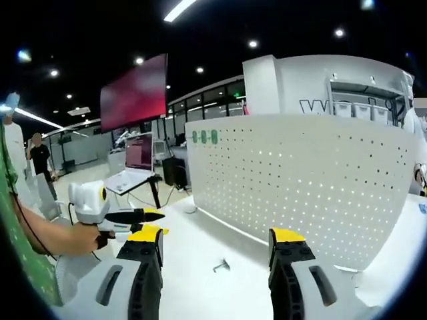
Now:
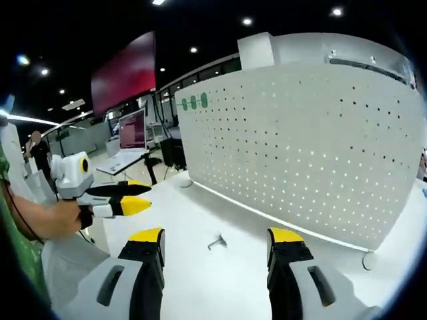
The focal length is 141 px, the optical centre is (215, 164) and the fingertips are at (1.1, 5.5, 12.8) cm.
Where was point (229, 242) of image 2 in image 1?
[233, 266]
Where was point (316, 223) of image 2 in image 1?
[312, 244]
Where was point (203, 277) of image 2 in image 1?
[209, 295]
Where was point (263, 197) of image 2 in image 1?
[264, 220]
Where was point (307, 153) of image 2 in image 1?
[306, 183]
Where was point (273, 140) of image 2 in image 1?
[275, 172]
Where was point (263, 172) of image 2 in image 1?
[265, 200]
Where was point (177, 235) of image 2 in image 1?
[183, 259]
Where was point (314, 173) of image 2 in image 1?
[311, 200]
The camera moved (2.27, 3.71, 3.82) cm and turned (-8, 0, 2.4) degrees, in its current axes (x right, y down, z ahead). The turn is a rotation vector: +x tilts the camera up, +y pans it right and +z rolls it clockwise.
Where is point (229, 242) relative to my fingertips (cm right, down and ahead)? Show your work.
Same point in image 1: (233, 266)
Lens distortion: too large to triangulate
Depth by eye ≈ 29.4 cm
Right of the camera ≈ 3.3 cm
Down from the camera ≈ 18.3 cm
Offset = (right, down, depth) - fingertips = (3.3, 18.3, 29.4) - (1.1, 5.5, 12.8) = (2.2, 12.8, 16.6) cm
Between the fingers? no
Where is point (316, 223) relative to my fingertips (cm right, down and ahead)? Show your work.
Same point in image 1: (312, 244)
Lens distortion: too large to triangulate
Depth by eye ≈ 24.3 cm
Right of the camera ≈ 23.3 cm
Down from the camera ≈ 13.7 cm
Offset = (right, down, depth) - fingertips = (23.3, 13.7, 24.3) - (1.1, 5.5, 12.8) = (22.2, 8.2, 11.5) cm
Between the fingers? no
